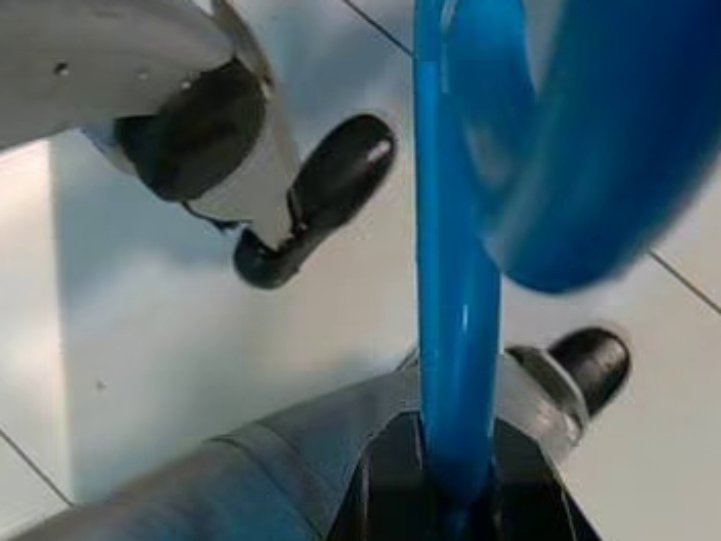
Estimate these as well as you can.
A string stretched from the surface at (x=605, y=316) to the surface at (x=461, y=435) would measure 65 centimetres.
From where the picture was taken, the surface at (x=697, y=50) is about 7 centimetres away.
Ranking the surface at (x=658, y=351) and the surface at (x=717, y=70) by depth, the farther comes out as the surface at (x=658, y=351).
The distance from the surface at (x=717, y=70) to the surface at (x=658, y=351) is 66 centimetres.
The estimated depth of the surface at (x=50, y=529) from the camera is 15 centimetres.
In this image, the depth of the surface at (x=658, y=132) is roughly 7 centimetres.
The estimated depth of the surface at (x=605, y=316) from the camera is 70 centimetres.
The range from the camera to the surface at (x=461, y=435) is 8 centimetres.
